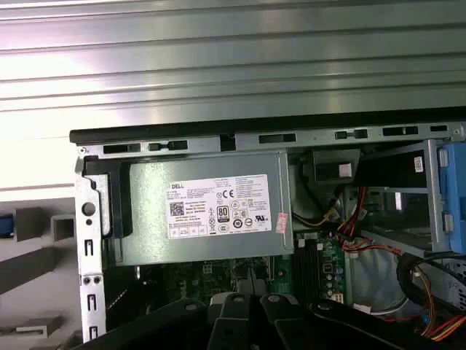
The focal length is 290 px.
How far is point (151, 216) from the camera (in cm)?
21.4
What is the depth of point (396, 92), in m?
0.376
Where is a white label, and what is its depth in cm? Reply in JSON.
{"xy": [222, 205], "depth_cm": 21.5}
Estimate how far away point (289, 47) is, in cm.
37.6
